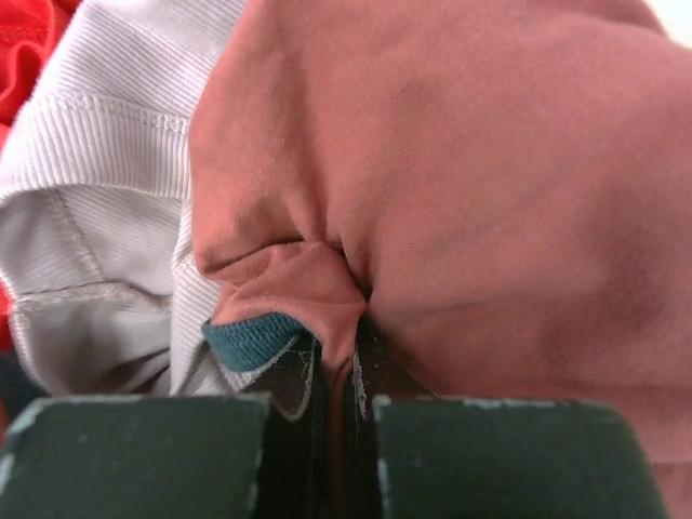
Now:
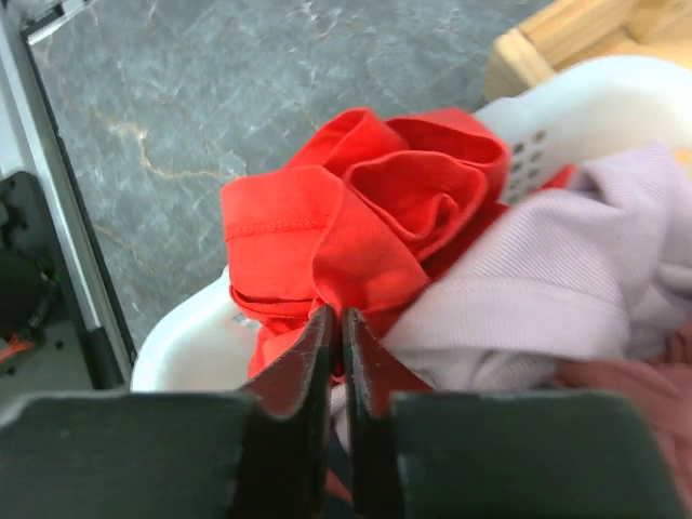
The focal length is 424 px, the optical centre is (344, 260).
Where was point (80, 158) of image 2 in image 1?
out of view
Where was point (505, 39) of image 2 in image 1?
out of view
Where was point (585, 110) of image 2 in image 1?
out of view
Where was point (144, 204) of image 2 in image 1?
out of view
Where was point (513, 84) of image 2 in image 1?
out of view
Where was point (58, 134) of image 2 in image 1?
out of view
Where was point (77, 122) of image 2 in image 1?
out of view
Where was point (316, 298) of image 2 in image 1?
moved
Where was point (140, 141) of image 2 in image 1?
out of view
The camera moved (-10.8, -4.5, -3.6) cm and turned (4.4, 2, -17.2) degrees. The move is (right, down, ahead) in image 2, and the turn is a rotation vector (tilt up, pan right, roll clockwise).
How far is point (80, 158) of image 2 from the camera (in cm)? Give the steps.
In image 1: out of view, so can't triangulate
Depth by eye ~ 33.8 cm
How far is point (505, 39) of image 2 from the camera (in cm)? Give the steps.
In image 1: out of view, so can't triangulate
Depth by eye ~ 23.7 cm
